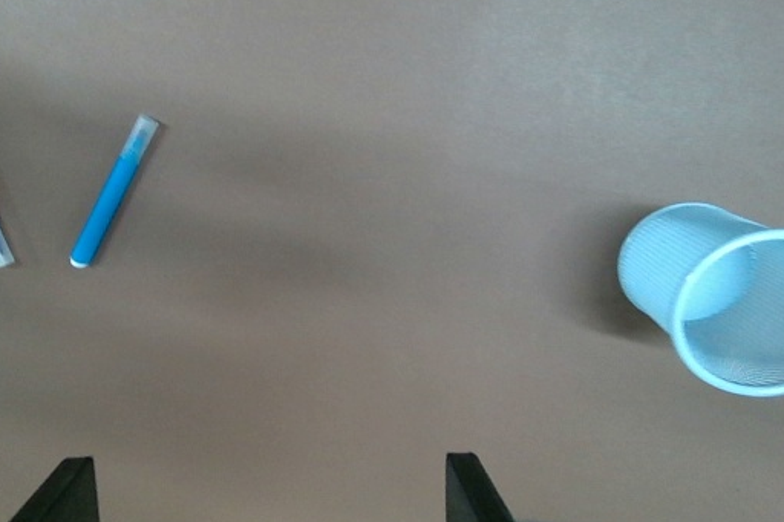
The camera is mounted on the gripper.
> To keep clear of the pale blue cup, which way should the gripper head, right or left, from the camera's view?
Left.
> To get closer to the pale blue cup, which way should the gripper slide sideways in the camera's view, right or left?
Right.
